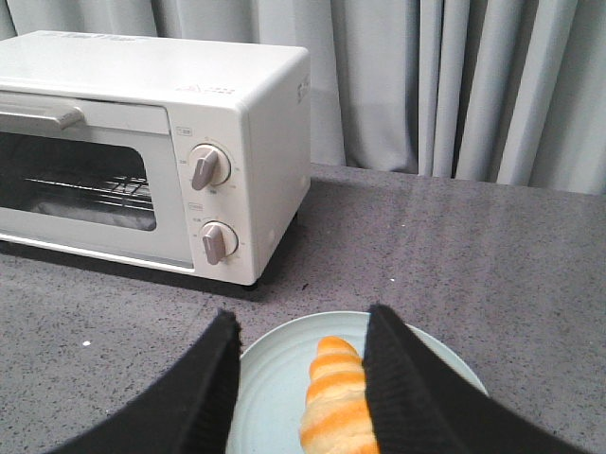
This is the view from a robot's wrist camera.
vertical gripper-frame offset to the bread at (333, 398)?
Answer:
6.2 inches down
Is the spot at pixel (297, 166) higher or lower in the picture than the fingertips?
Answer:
higher
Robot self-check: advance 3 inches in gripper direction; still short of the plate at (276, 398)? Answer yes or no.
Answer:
yes
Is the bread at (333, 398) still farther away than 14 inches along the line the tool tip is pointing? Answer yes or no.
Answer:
no
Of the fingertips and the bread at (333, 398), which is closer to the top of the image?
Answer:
the fingertips
